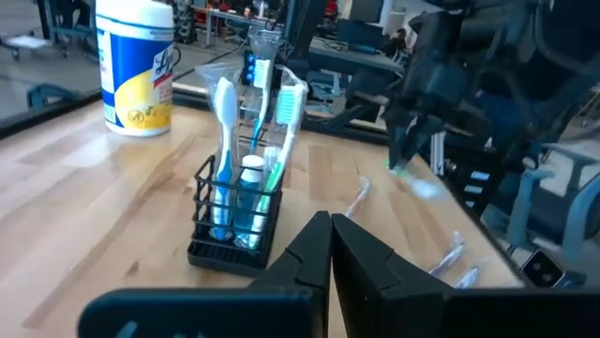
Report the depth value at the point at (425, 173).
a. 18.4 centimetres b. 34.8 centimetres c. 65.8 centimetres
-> c.
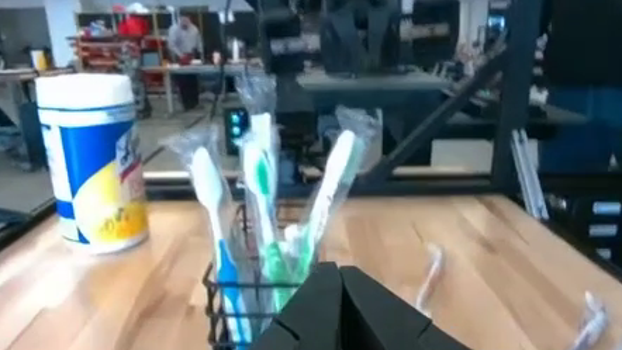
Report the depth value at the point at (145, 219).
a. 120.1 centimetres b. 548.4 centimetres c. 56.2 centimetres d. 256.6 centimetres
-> c.
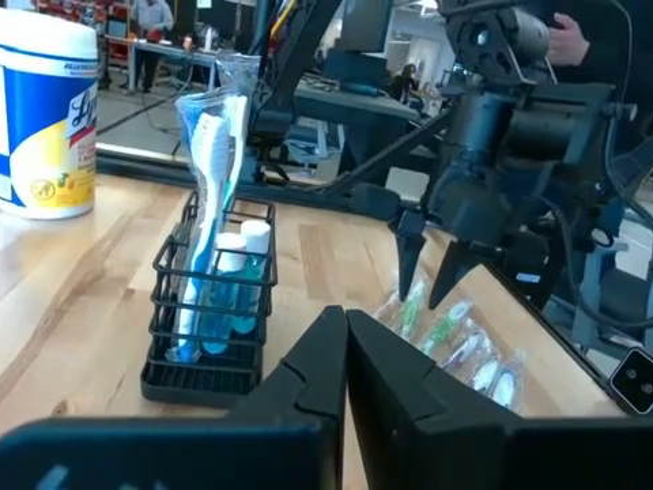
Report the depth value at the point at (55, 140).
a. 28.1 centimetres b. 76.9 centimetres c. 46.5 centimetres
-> c.
